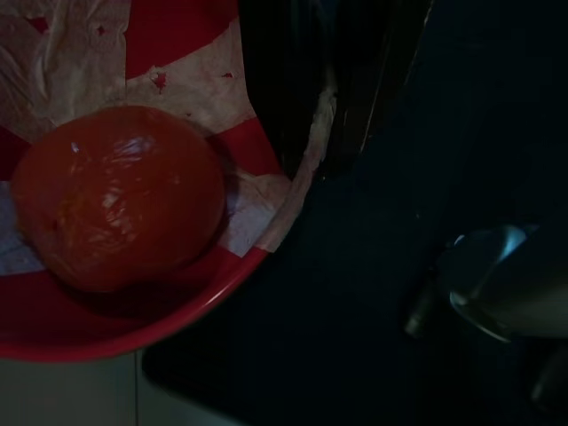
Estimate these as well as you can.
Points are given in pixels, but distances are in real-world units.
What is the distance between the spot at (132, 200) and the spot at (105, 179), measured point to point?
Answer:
around 0.9 cm
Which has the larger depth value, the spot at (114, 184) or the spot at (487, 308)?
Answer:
the spot at (487, 308)
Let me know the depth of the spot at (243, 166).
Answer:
around 11.0 cm
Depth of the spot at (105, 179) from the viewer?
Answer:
around 8.9 cm
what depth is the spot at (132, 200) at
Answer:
around 8.7 cm
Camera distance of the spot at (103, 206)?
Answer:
around 8.7 cm
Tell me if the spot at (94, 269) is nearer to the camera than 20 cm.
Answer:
yep
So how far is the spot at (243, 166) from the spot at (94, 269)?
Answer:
around 5.1 cm
